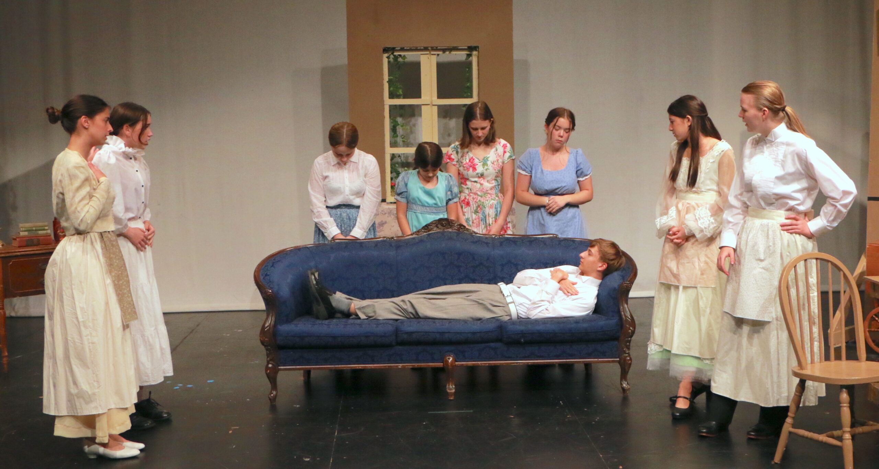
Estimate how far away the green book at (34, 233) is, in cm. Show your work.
Endpoints: (18, 233), (51, 233)
True span ≈ 25.4 cm
Span in the image = 51 - 18 = 33 px
Focal length ≈ 740 px
Distance = focal length * true span / span in the image = 740 * 25.4 / 33 = 569.6 cm
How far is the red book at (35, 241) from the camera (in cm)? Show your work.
Endpoints: (12, 242), (52, 239)
True span ≈ 30.7 cm
Span in the image = sqrt((52 - 12)^2 + (242 - 239)^2) = 40 px
Distance = focal length * true span / span in the image = 740 * 30.7 / 40 = 568.0 cm
